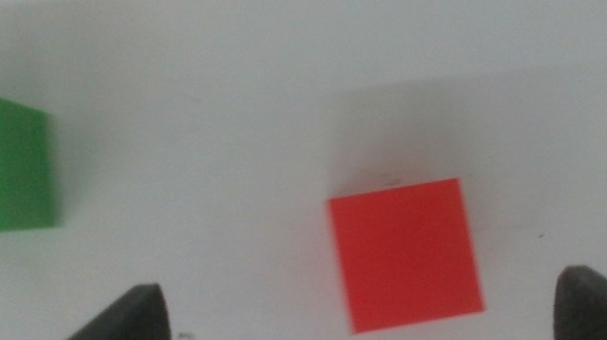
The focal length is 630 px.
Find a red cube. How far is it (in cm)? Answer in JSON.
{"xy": [405, 254], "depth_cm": 22.4}
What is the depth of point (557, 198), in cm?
28.1
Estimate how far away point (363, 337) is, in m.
0.271
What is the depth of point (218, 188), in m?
0.273
